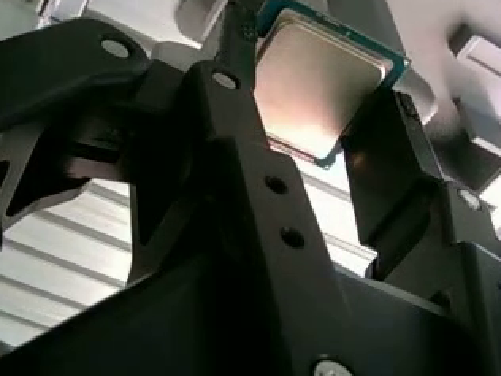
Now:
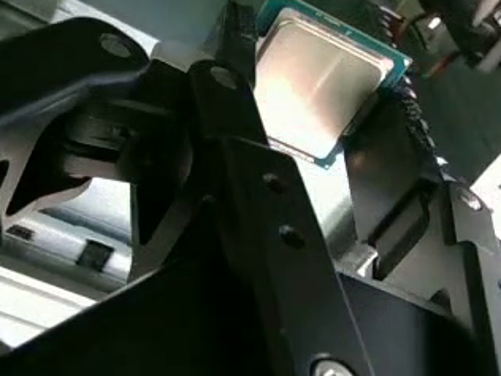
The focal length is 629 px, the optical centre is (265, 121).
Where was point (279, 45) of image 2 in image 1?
moved
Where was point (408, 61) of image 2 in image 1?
moved
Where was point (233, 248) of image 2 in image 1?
on the gripper
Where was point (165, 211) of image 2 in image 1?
on the gripper
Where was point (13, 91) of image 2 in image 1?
on the gripper
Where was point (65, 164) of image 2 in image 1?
on the gripper
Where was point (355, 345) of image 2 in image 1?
on the gripper
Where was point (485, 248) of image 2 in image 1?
on the gripper
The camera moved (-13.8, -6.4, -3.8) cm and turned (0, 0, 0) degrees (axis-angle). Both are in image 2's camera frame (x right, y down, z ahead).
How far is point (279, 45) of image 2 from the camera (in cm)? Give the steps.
Match in image 1: it moved, so can't triangulate
Depth by eye ≈ 14.3 cm
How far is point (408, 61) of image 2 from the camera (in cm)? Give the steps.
Match in image 1: it moved, so can't triangulate
Depth by eye ≈ 14.8 cm
